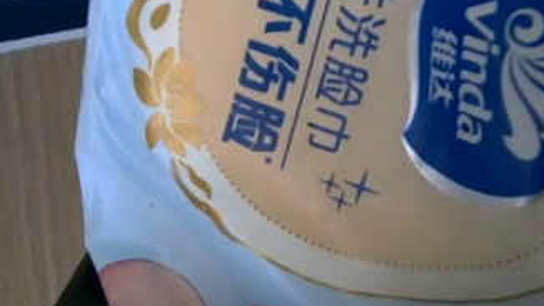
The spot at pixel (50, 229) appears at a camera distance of 248 millimetres.
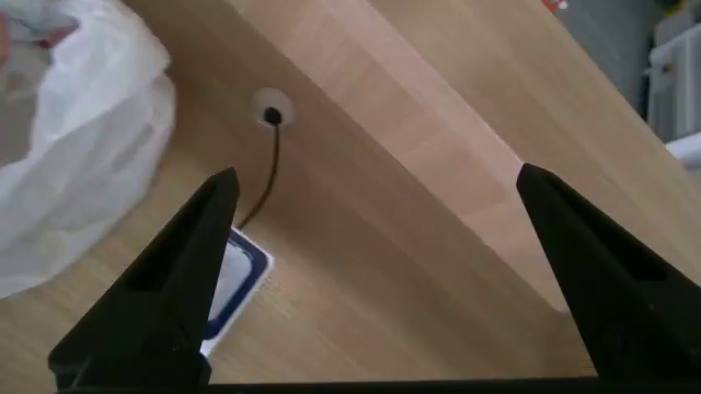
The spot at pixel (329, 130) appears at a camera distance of 496 millimetres.
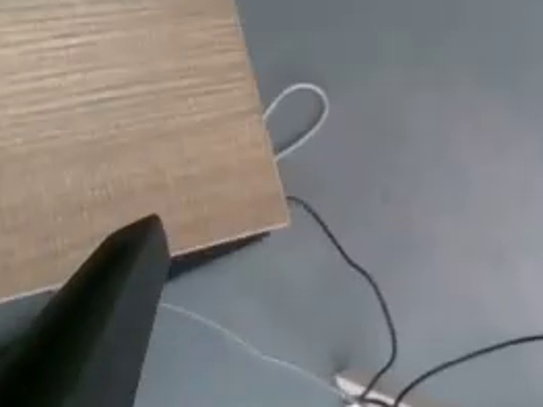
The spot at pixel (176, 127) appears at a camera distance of 336 millimetres.
